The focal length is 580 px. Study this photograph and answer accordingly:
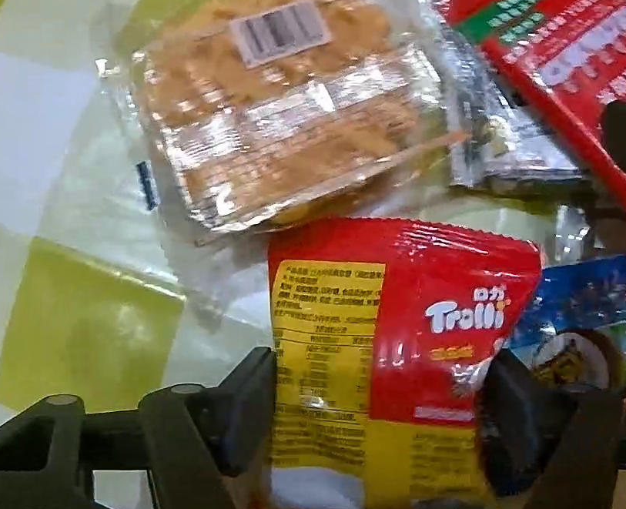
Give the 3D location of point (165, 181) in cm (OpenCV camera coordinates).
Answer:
(-3.9, -1.9, 14.8)

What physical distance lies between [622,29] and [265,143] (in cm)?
12.0

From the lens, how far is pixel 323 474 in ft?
0.455

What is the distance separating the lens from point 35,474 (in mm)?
71

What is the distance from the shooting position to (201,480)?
0.074 m

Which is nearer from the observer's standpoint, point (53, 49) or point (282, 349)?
point (282, 349)

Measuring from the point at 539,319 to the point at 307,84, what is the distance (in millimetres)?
92

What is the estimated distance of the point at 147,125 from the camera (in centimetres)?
14.9

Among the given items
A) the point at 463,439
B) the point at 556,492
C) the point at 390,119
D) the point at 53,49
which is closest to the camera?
the point at 556,492

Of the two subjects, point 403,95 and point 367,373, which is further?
point 403,95

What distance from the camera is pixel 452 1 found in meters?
0.169

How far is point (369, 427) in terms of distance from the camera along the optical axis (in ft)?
0.446

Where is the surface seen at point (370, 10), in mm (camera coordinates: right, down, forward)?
(16, -73, 162)

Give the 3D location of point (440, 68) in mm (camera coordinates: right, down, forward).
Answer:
(37, -56, 164)

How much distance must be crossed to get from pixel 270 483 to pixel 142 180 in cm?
9.1

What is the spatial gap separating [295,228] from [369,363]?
4.5 cm

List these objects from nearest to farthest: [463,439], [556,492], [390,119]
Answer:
[556,492]
[463,439]
[390,119]

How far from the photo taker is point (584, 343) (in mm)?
149

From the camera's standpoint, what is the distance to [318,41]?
6.20 inches

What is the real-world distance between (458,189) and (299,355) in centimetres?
7.7

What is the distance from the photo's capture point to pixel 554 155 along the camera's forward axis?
0.164 meters

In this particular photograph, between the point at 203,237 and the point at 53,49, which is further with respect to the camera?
the point at 53,49

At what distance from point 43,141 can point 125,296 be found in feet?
0.198
